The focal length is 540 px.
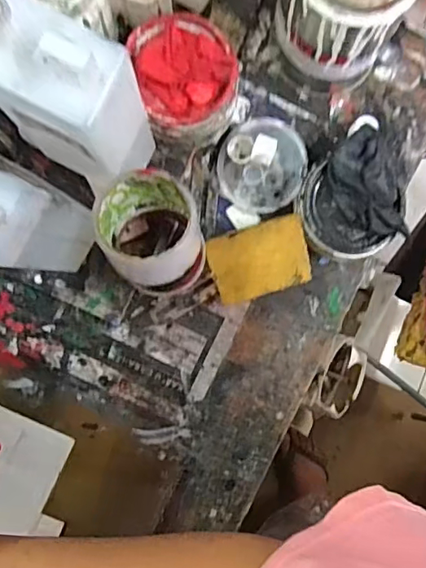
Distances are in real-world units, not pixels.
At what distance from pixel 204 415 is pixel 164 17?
37.8cm

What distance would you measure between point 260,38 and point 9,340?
1.319 feet

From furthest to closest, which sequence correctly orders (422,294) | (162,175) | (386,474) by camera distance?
1. (386,474)
2. (422,294)
3. (162,175)

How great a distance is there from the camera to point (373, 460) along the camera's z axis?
1319 mm

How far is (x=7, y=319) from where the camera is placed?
55.9 cm

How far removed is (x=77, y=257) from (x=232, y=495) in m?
0.288

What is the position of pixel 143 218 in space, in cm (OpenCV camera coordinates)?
(-6.7, -6.1, 54.9)

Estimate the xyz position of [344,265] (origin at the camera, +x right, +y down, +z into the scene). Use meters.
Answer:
(0.136, -0.016, 0.561)

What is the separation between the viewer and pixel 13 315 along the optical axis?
559 millimetres

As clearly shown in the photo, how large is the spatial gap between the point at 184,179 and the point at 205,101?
84 mm

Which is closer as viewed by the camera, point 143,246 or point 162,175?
point 162,175

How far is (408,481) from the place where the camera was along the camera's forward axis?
4.208 feet

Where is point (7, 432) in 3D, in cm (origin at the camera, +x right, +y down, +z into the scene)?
(-21.0, 15.5, 55.4)

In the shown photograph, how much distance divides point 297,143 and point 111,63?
0.243 metres

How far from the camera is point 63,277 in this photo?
1.794ft

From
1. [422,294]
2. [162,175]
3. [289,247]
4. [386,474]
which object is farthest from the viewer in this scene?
[386,474]

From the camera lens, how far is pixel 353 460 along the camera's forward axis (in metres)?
1.336

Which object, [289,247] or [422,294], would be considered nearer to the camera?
[289,247]

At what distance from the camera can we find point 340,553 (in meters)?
0.275

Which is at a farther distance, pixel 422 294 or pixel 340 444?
pixel 340 444

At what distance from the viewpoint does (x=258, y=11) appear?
1.915 feet

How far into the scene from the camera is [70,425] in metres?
0.556

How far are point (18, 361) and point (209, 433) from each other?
0.684ft
